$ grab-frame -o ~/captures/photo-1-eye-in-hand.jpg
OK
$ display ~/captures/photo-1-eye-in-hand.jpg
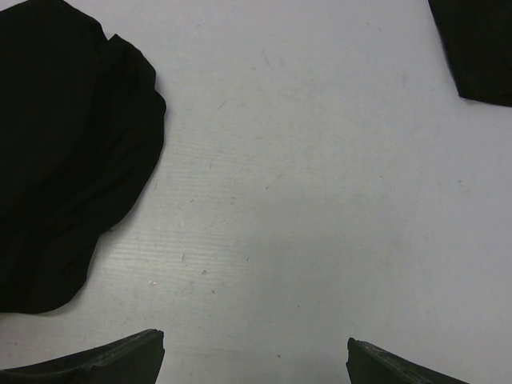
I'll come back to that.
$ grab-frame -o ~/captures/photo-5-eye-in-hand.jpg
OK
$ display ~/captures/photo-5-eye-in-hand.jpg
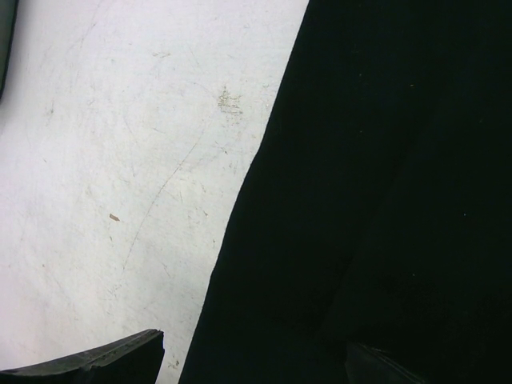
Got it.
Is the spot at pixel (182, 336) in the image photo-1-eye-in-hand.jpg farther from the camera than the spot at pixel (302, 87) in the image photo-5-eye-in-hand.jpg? yes
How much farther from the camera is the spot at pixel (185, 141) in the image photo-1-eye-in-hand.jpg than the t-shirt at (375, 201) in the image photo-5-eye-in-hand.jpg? 15.9 centimetres
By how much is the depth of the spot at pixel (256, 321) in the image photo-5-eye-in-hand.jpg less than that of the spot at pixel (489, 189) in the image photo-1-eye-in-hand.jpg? 15.0 centimetres
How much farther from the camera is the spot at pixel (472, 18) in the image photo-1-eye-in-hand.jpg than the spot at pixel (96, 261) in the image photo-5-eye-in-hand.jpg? 14.4 centimetres
